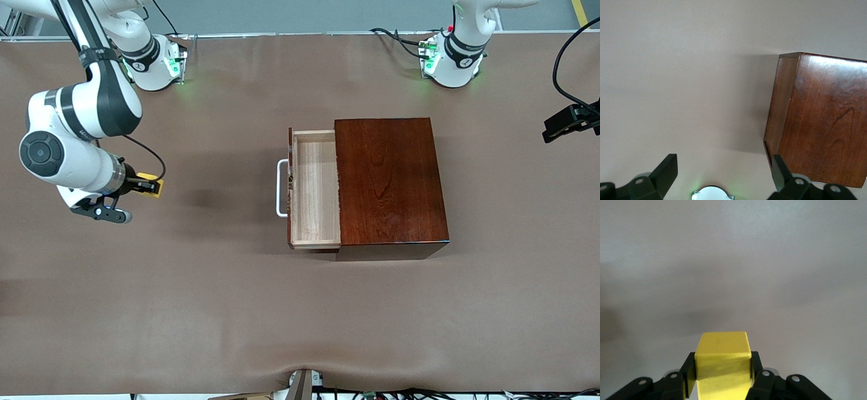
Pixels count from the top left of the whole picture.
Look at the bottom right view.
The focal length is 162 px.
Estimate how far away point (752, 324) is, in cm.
37.4
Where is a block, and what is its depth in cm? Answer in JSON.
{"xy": [723, 360], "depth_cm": 13.4}
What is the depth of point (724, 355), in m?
0.14
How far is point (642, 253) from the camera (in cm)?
30.9
